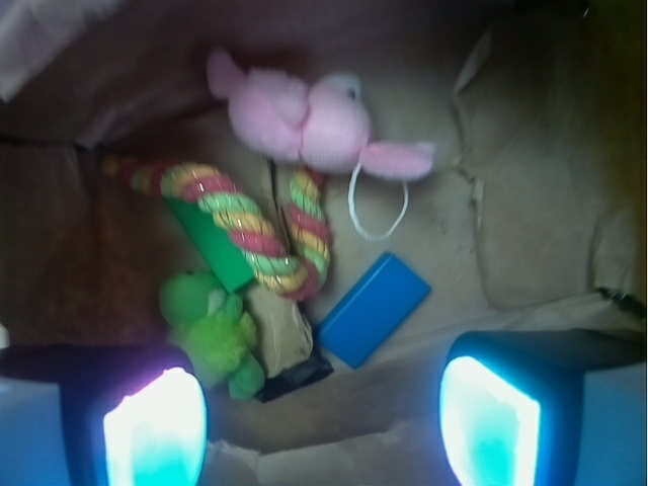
I want to know how far the point at (x=603, y=183) is from the camera. Measure in cm. Format: JSON
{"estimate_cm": 16.1}
I want to know how far the point at (x=363, y=307) is from the camera. Measure in cm. Format: JSON
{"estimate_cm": 18.3}
I want to know how far the point at (x=367, y=443) is from the camera. Measure in cm. Format: JSON
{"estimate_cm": 13.1}
I want to know how far the point at (x=332, y=148) is from the camera. Measure in cm. Format: JSON
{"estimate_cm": 13.3}
I want to know how far the point at (x=165, y=37) is from the camera. Measure in cm. Format: JSON
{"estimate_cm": 13.8}
I want to know how far the point at (x=15, y=148) is from the camera. Measure in cm. Format: JSON
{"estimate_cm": 12.7}
How far from the camera would you say the point at (x=397, y=329) is (cm)? Format: JSON
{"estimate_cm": 19.6}
